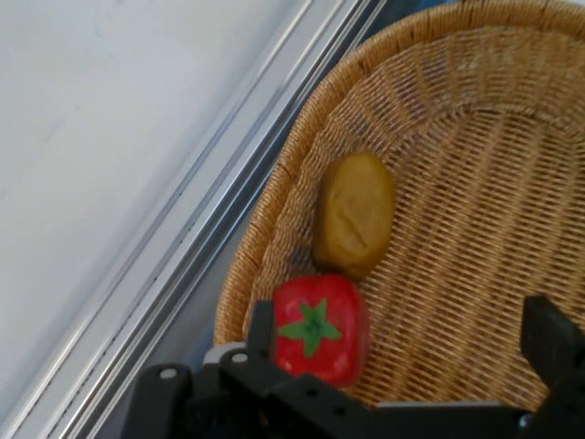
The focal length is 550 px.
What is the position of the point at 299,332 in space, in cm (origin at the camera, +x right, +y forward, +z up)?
(0.4, 35.0, -7.2)

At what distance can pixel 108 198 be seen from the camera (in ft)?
1.625

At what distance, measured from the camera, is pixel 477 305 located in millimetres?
382

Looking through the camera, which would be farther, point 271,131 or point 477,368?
point 271,131

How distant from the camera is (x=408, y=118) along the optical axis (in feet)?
1.441

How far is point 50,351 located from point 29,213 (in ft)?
0.454

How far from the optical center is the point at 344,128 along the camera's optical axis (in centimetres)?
42.9

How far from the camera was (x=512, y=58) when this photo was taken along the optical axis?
409 mm

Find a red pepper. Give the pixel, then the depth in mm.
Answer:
(321, 328), 350 mm

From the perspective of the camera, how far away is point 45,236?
1.517 ft

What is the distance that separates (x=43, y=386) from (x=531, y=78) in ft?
1.547

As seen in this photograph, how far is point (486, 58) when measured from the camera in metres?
0.415

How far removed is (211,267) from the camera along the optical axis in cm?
50.0

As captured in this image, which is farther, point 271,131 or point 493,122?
point 271,131

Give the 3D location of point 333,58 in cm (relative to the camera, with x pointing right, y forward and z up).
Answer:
(3.8, 52.5, 15.2)

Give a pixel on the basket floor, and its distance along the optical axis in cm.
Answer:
(475, 238), 39.9 cm

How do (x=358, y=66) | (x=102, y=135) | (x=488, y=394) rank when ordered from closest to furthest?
1. (x=488, y=394)
2. (x=358, y=66)
3. (x=102, y=135)

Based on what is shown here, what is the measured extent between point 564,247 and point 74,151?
1.234ft

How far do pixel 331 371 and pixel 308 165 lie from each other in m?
0.154

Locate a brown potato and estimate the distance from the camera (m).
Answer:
(354, 214), 0.373 m
